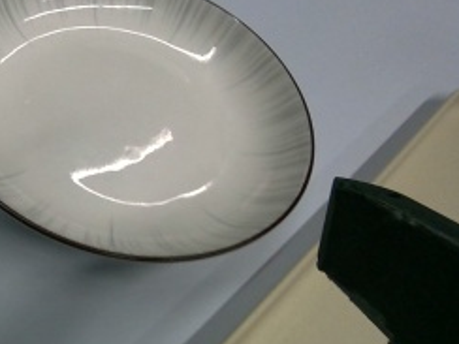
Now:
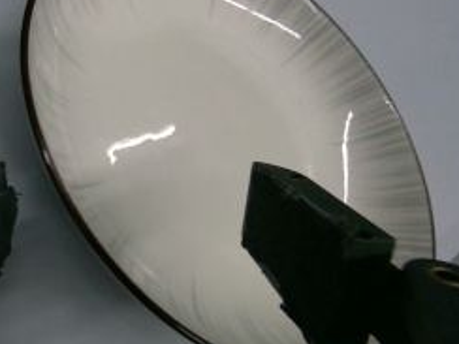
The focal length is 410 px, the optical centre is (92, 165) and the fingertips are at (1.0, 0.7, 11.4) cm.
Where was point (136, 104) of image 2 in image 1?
[45, 108]
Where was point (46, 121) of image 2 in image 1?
out of view
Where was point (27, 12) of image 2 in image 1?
out of view
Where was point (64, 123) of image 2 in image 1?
out of view
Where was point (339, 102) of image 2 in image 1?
[224, 53]
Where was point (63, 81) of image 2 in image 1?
out of view
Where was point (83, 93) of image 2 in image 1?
out of view
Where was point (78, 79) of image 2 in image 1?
out of view
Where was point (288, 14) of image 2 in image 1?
out of view
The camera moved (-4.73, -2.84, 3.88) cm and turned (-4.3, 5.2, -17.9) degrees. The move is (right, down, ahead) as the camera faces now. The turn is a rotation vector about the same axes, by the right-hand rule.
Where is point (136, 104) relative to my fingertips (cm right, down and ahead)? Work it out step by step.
Match in image 1: (45, 108)
Lens distortion: small
Corrected for the turn = (45, 108) rotated by (4.3, -5.2, 17.9) degrees = (32, 58)
Shift in x = 32 - 136 = -104 px
Pixels from centre = 32 - 92 = -60 px
Depth = (focal length * move right - pixels from centre * move ahead) / shift = (410 * (-4.73) - (-60) * 3.88) / (-104) = (-1939.3 - (-232.8)) / (-104) = -1706.5 / (-104) = 16.4 cm
Right of the camera = (x - centre x) * depth / focal length = (136 - 92) * 16.4 / 410 = 1.8 cm
Down from the camera = (y - centre y) * depth / focal length = (104 - 165) * 16.4 / 410 = -2.4 cm
From the fingertips = (right, down, depth) - fingertips = (1.8, -2.4, 16.4) - (1.0, 0.7, 11.4) = (0.8, -3.1, 5.0) cm
Between the fingers? no
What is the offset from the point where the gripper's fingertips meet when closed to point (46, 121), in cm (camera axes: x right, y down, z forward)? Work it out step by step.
Match in image 1: out of view, so can't triangulate
Depth by eye ~ 13.9 cm
Right of the camera = (x - centre x) * depth / focal length = (46 - 92) * 13.9 / 410 = -1.6 cm
Down from the camera = (y - centre y) * depth / focal length = (121 - 165) * 13.9 / 410 = -1.5 cm
From the fingertips = (right, down, depth) - fingertips = (-1.6, -1.5, 13.9) - (1.0, 0.7, 11.4) = (-2.6, -2.2, 2.5) cm
Between the fingers? no
